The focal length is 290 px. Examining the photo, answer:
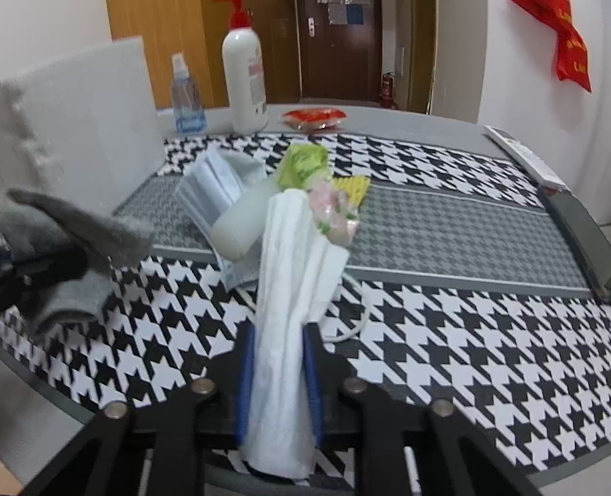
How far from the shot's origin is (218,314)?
0.154 m

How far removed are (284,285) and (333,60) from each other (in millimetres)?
3893

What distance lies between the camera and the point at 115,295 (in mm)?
162

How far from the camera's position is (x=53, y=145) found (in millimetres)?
148

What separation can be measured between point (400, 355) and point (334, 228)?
0.246 ft

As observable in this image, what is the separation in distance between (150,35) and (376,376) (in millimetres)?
1712

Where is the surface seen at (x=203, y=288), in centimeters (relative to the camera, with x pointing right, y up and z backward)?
(-6.2, -2.5, -16.9)

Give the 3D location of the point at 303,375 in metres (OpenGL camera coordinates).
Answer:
(0.000, -0.047, -0.100)

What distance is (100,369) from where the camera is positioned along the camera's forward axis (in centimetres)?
12.2

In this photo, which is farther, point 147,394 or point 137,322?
point 137,322

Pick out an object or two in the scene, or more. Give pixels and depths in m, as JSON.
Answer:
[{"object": "white folded cloth", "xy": [291, 312], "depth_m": 0.114}, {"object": "small pale bottle", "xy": [239, 222], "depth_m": 0.147}]

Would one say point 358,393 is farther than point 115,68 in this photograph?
No

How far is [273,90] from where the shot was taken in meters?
2.326

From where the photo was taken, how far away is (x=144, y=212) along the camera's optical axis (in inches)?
9.28

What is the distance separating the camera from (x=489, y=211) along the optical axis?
230mm

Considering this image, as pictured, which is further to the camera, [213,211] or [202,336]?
[213,211]

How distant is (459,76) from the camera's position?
3.914ft

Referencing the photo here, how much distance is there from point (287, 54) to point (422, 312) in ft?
10.770
